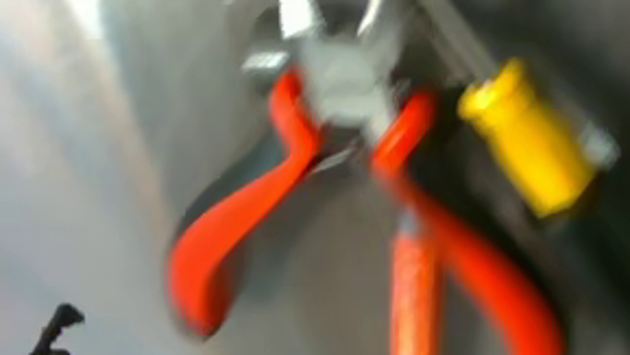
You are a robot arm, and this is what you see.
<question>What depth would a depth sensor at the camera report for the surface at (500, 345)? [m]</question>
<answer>approx. 0.161m</answer>
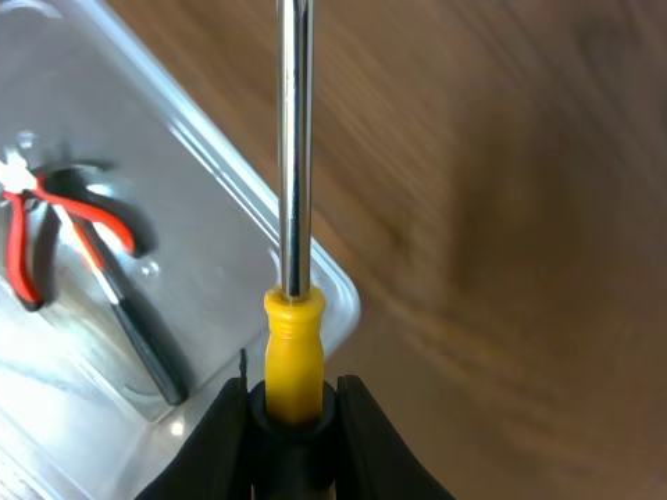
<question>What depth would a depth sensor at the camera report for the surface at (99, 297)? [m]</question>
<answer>approx. 0.299m</answer>
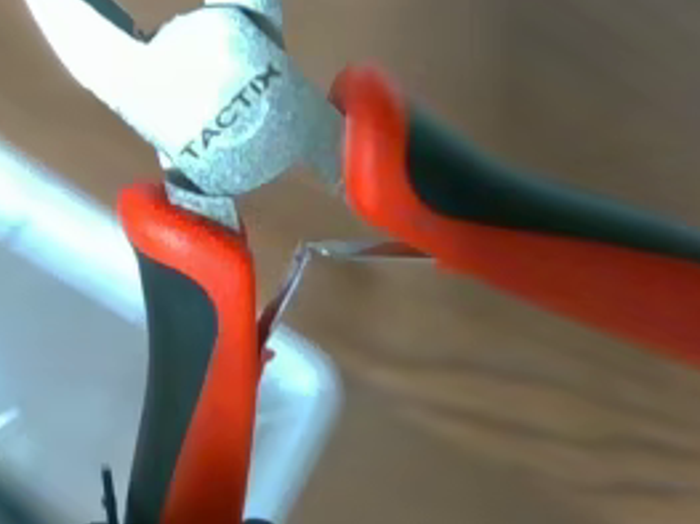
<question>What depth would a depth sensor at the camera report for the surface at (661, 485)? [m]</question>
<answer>approx. 0.456m</answer>
